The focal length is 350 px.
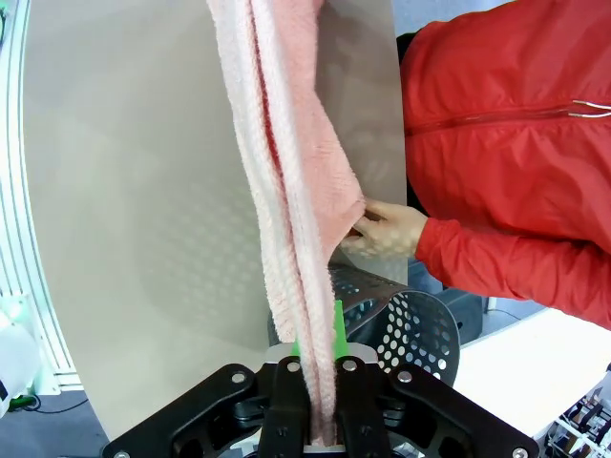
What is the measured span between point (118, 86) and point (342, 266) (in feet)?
1.408

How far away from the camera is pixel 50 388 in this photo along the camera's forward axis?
1.840 feet

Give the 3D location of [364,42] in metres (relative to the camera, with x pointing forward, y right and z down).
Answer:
(0.490, 0.092, -0.308)

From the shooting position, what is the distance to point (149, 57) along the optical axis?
40.9 centimetres

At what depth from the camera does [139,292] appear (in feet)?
1.538

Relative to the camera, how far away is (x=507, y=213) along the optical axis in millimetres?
413

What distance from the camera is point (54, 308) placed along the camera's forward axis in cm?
43.1

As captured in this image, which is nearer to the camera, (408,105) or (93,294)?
(93,294)

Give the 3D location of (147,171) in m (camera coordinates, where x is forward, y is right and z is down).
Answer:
(0.441, -0.222, -0.088)

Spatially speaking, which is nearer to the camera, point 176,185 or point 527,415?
point 176,185

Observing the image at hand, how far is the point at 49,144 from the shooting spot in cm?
38.9

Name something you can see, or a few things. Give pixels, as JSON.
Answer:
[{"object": "towel", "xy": [290, 218]}]

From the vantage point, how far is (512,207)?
403 mm

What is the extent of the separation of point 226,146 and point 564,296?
0.508 m

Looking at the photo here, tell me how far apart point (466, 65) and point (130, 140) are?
0.477 meters

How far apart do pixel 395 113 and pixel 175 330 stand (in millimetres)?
494

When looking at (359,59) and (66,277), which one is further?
(359,59)

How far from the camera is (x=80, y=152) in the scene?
406 millimetres
